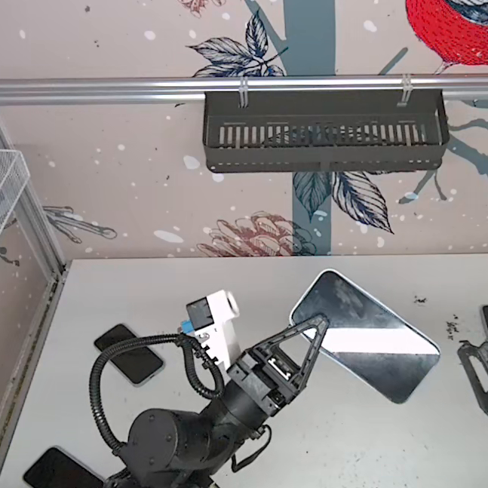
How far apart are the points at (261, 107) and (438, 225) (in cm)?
50.2
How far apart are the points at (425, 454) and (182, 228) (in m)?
0.710
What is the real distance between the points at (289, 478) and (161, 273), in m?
0.585
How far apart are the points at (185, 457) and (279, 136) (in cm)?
76.6
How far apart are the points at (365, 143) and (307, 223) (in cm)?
22.4
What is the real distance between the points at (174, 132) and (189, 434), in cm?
71.2
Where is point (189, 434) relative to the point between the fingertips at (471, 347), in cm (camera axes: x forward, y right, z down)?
-9.6, -29.6, 7.5
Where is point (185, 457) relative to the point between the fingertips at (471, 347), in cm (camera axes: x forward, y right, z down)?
-10.0, -30.0, 9.6
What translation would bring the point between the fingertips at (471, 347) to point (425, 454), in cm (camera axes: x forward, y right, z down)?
33.2, 3.2, 20.8
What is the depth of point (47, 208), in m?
1.188
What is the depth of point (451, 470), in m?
0.913
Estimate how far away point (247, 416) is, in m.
0.559
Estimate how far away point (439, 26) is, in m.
0.920
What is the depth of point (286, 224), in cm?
122.6
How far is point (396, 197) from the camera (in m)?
1.188
